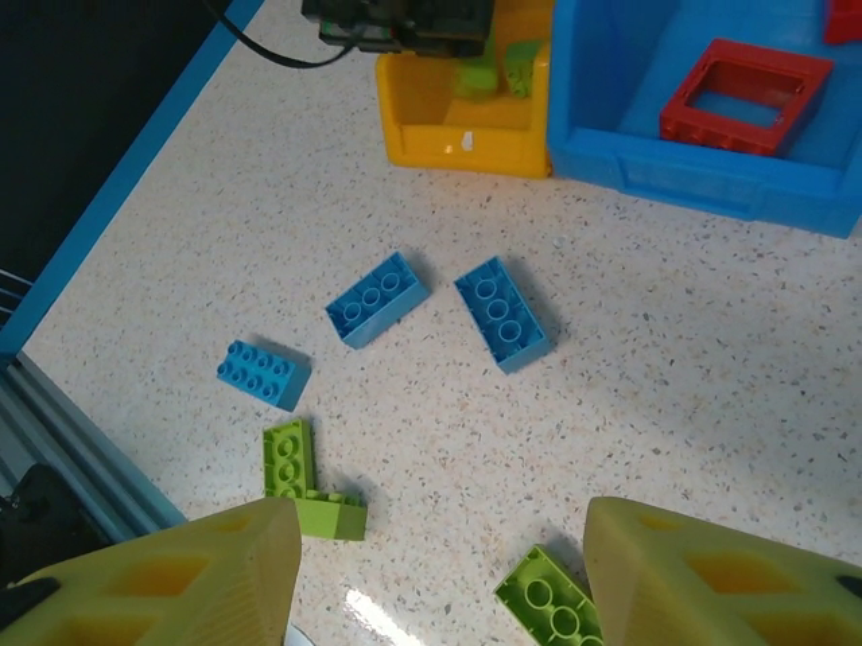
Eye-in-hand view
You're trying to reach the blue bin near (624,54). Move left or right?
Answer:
right
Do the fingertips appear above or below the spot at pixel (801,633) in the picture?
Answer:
above
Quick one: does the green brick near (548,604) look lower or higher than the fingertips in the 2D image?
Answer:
lower
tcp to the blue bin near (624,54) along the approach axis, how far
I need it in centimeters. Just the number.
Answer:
28.3
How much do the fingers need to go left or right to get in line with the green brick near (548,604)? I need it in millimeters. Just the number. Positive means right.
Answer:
52
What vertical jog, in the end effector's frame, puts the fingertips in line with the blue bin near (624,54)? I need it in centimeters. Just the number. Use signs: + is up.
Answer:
8.1
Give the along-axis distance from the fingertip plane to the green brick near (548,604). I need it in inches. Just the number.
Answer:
3.6
